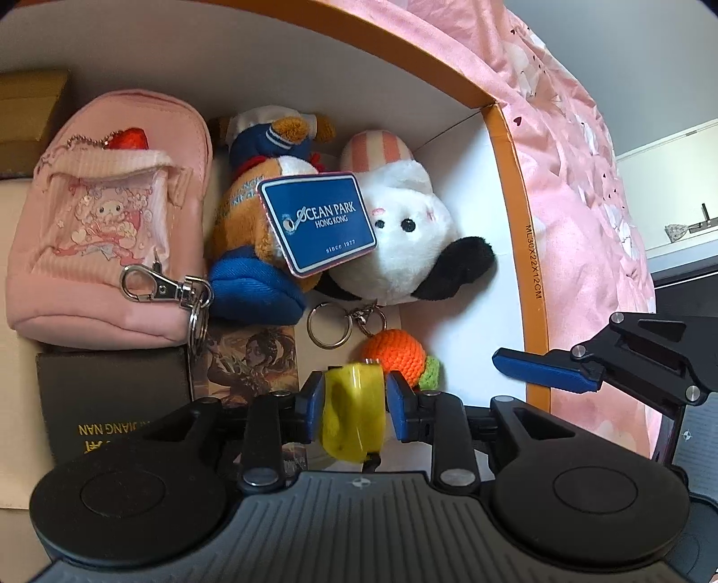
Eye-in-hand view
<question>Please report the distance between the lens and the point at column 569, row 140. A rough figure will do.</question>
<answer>61 centimeters</answer>
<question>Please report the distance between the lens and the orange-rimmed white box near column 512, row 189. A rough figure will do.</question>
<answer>17 centimeters</answer>
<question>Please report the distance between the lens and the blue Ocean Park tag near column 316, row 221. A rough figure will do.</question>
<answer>13 centimeters</answer>
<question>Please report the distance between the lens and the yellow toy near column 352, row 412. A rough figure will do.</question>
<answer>13 centimeters</answer>
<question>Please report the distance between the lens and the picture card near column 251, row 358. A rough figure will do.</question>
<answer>16 centimeters</answer>
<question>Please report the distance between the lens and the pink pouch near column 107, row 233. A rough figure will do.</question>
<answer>10 centimeters</answer>
